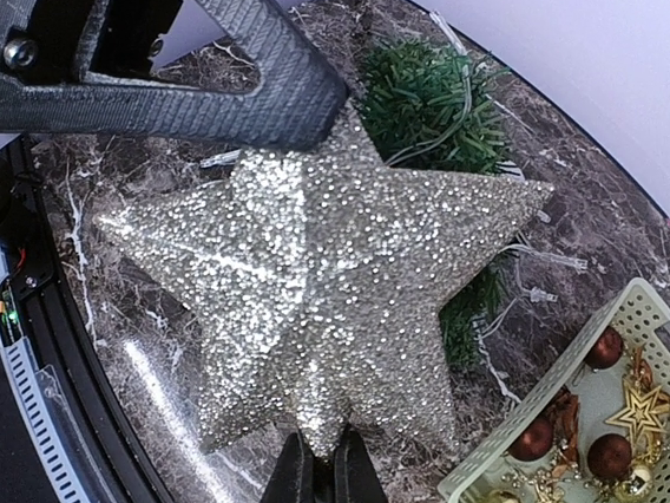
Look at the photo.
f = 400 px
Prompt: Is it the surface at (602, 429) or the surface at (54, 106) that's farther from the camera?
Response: The surface at (602, 429)

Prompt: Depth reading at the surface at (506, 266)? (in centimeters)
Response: 42.6 cm

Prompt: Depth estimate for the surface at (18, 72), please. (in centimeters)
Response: 6.1 cm

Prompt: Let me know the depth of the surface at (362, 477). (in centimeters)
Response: 7.0 cm

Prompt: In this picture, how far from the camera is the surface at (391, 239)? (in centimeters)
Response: 8.1 cm

